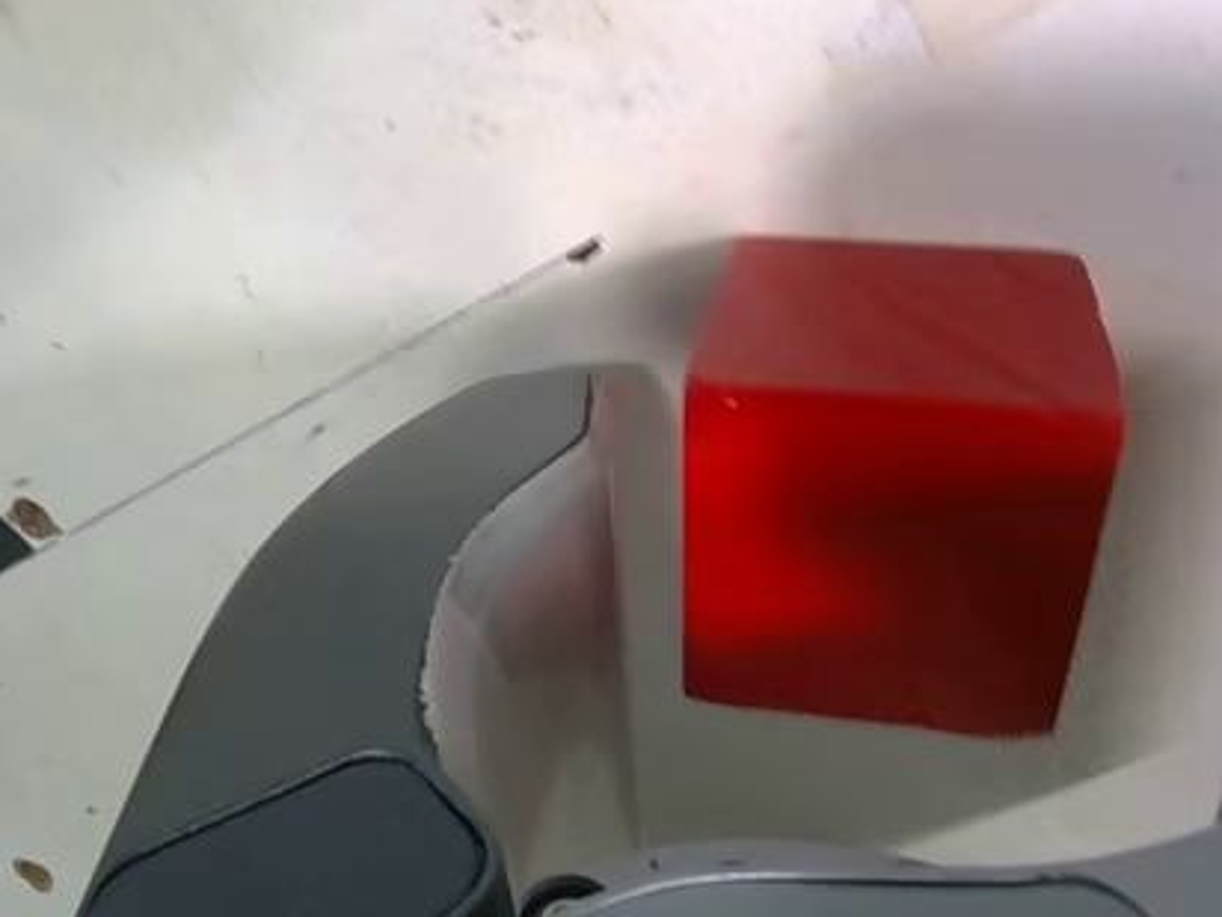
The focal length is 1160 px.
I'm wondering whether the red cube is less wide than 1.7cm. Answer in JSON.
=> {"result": false}
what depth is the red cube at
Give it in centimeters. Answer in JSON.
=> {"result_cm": 10.4}
